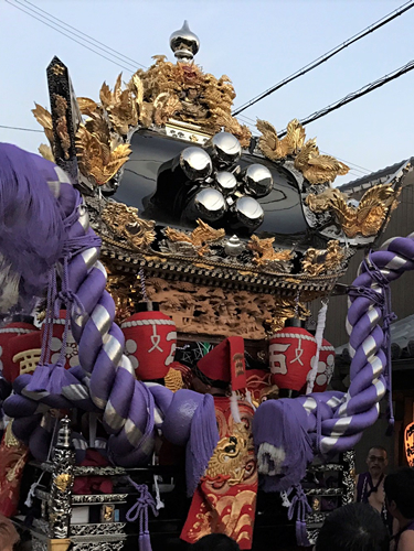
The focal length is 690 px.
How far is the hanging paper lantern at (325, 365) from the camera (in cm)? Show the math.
Edges: (325, 338), (316, 392)
Real size ≈ 38.3 cm
Apparent size = sqrt((325 - 316)^2 + (392 - 338)^2) = 55 px
Distance from the camera = focal length * real size / apparent size = 690 * 38.3 / 55 = 480.5 cm
